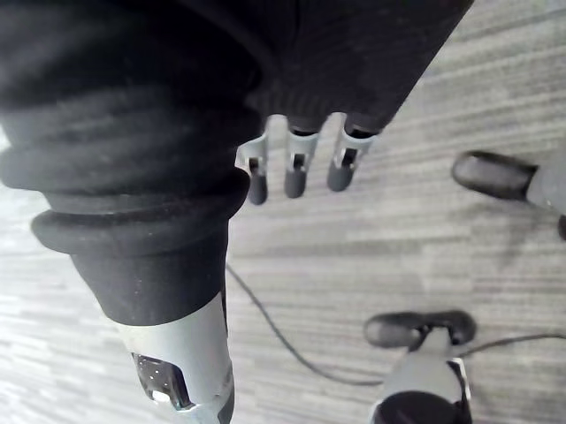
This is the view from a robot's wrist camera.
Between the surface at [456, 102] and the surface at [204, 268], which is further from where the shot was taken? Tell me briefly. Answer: The surface at [456, 102] is deeper.
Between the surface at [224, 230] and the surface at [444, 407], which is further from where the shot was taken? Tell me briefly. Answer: The surface at [444, 407] is deeper.
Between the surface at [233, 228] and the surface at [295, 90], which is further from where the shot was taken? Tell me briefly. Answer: The surface at [233, 228] is deeper.
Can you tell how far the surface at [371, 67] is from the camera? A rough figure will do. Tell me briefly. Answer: Somewhere near 7 centimeters.
